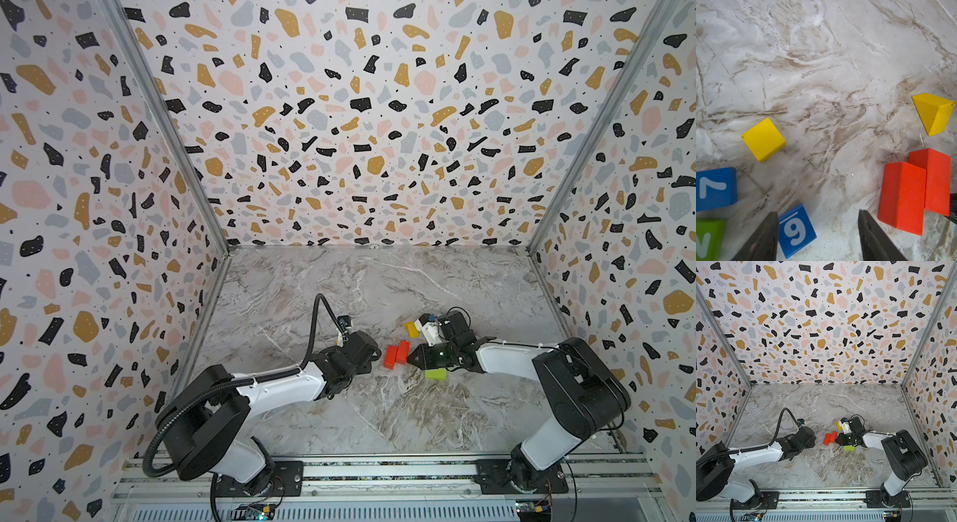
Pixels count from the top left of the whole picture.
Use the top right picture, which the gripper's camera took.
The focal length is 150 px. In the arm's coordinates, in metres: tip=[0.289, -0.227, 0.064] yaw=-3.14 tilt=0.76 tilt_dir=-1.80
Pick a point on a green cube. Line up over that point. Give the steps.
Green cube: pixel (698, 239)
Where the gripper would land: (805, 207)
Offset right in the picture ~ -0.085 m
Offset up in the picture ~ -0.016 m
Picture right, in the arm's axes = (cos(yaw), sin(yaw)) = (cos(-3.14), sin(-3.14)) = (-1.000, -0.002)
Picture up, in the arm's axes = (-sin(yaw), cos(yaw)) = (0.002, -1.000)
Move = offset right * picture right + offset up * picture up = -0.085 * (-1.000, -0.002) + (-0.016) * (0.002, -1.000) = (0.085, 0.016) m
New position = tip + move = (0.289, -0.227) + (0.085, 0.016) = (0.374, -0.211) m
Length of the move = sqrt(0.085**2 + 0.016**2) = 0.086 m
Already lined up (within 0.02 m)? 0.086 >= 0.02, so no
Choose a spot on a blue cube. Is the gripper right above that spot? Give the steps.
Blue cube: pixel (714, 189)
Where the gripper would land: (805, 207)
Offset right in the picture ~ -0.079 m
Offset up in the picture ~ 0.018 m
Picture right, in the arm's axes = (cos(yaw), sin(yaw)) = (cos(-3.14), sin(-3.14)) = (-1.000, -0.002)
Picture up, in the arm's axes = (-sin(yaw), cos(yaw)) = (0.002, -1.000)
Move = offset right * picture right + offset up * picture up = -0.079 * (-1.000, -0.002) + 0.018 * (0.002, -1.000) = (0.079, -0.018) m
New position = tip + move = (0.289, -0.227) + (0.079, -0.018) = (0.368, -0.245) m
Length of the move = sqrt(0.079**2 + (-0.018)**2) = 0.081 m
Lined up (within 0.02 m)? 0.081 >= 0.02, so no
